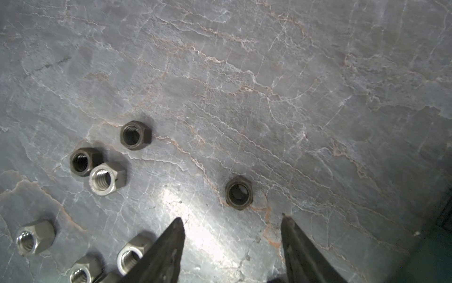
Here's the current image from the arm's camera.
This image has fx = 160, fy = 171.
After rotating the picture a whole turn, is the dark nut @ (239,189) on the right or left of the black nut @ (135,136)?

Right

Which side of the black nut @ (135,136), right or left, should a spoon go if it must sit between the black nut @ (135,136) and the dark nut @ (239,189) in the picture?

Right

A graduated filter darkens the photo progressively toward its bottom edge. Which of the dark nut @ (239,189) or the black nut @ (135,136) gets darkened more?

The dark nut

